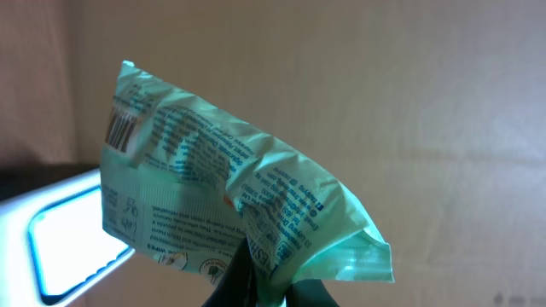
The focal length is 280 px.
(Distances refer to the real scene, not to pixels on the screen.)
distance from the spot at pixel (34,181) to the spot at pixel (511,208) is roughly 19 inches
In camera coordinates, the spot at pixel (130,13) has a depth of 11 inches.
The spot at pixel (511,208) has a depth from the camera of 13 inches.
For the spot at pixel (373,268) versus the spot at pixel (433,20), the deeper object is the spot at pixel (433,20).
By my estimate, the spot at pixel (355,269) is 3 inches from the camera.
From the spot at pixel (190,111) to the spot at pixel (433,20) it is 12 inches.
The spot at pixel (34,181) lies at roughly 9 inches from the camera.
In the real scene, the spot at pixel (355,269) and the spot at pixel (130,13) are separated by 13 inches, point to point.
